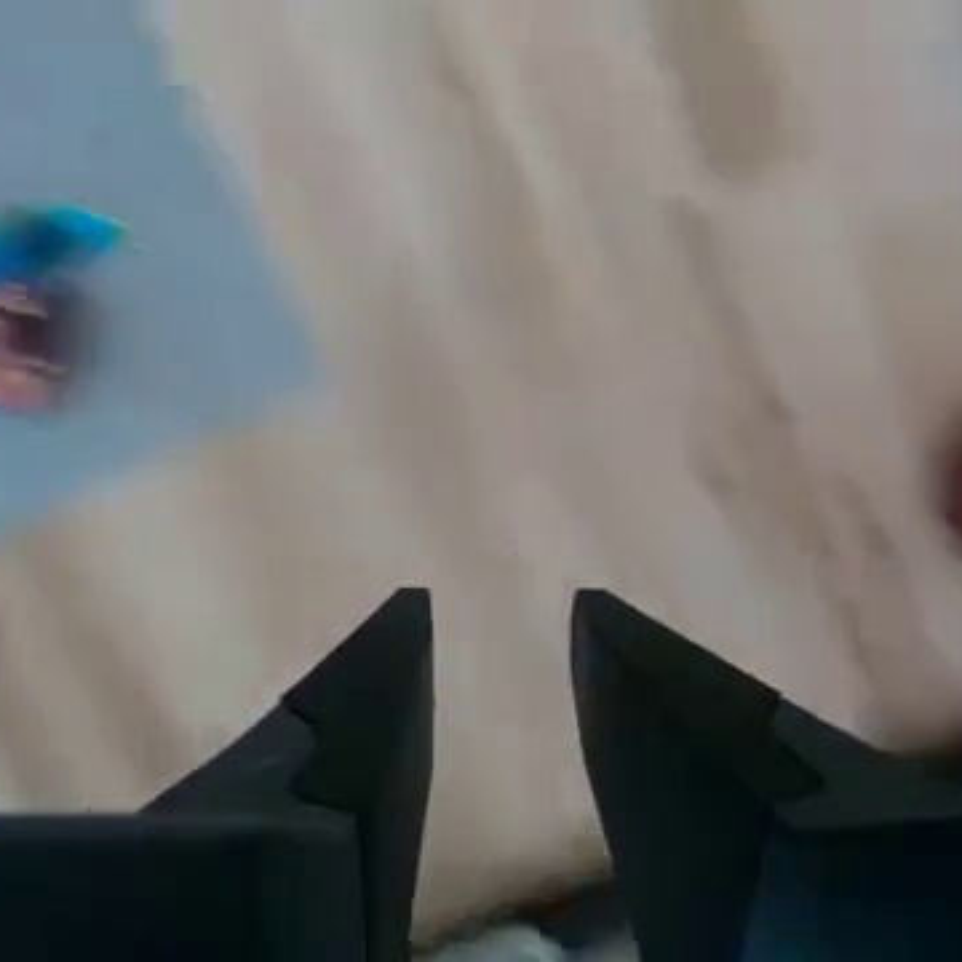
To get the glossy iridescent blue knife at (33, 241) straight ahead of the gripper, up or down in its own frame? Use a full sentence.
To aim directly at the glossy iridescent blue knife at (33, 241), the end effector must shift, in its own frame, up.
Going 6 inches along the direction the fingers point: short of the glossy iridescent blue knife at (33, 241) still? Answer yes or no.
Yes
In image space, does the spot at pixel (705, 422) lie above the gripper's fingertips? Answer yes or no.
Yes.
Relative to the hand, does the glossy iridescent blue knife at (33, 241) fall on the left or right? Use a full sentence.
To grasp the glossy iridescent blue knife at (33, 241), the jaws have to slide left.
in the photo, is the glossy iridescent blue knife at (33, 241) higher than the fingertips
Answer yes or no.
Yes.
